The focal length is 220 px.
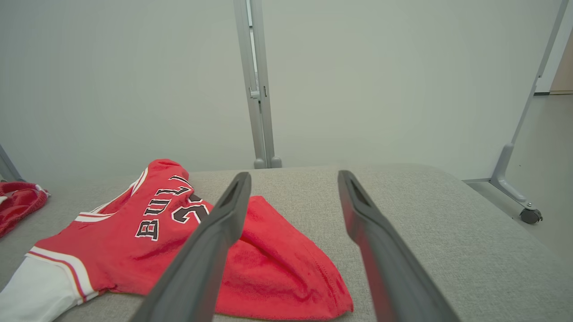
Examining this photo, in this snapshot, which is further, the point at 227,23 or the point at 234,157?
the point at 234,157

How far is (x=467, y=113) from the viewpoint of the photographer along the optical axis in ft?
2.16

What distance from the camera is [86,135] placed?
27.60 inches

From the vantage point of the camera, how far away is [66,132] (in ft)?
2.29

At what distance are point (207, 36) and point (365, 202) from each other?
653mm

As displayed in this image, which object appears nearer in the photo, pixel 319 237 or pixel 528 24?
pixel 319 237

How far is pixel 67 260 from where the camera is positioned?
0.26 meters

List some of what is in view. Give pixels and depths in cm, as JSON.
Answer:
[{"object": "garment", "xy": [156, 241], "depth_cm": 26.4}]

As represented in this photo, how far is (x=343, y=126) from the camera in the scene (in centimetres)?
69.1

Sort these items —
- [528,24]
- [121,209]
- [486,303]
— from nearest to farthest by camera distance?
[486,303], [121,209], [528,24]

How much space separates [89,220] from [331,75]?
2.050ft

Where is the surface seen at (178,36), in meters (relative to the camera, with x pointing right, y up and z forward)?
(-0.290, 0.333, 0.583)

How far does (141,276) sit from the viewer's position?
0.802ft

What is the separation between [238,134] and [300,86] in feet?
0.79

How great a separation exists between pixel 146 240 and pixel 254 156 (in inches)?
18.90

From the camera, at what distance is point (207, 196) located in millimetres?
397

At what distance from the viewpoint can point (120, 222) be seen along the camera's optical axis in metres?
0.31

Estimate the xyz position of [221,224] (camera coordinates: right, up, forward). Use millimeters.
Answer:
(-23, -23, 78)
